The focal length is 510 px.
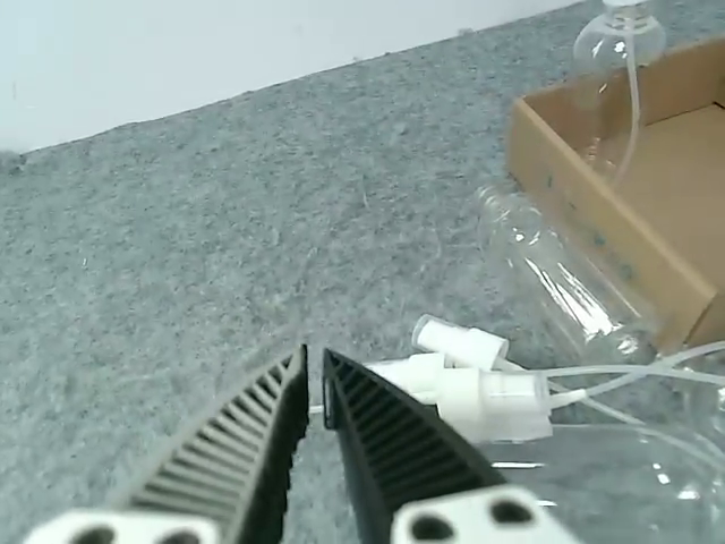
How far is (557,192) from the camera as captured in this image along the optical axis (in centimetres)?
31.5

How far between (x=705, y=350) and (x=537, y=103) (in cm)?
18.4

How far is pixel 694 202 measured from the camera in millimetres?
335

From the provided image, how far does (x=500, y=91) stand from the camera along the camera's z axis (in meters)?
0.441

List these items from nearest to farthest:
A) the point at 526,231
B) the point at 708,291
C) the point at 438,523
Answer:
1. the point at 438,523
2. the point at 708,291
3. the point at 526,231

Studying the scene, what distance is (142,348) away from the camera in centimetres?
31.8

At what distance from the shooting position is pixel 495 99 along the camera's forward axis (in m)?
0.435

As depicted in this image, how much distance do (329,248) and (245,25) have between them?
0.267m

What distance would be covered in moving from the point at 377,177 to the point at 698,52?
23.3 cm

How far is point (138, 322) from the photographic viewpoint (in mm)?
331

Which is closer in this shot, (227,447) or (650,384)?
(227,447)

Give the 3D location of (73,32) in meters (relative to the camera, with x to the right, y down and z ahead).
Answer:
(-0.251, -0.213, 0.445)

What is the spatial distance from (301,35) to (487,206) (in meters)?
0.278

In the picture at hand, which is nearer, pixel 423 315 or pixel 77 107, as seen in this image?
pixel 423 315

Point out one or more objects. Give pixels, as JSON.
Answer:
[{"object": "spray tops", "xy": [482, 391]}]

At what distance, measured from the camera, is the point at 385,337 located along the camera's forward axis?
0.971ft

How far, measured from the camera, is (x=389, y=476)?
0.087 meters

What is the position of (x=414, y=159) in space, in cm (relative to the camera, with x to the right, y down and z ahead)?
(4.1, -9.2, 39.8)
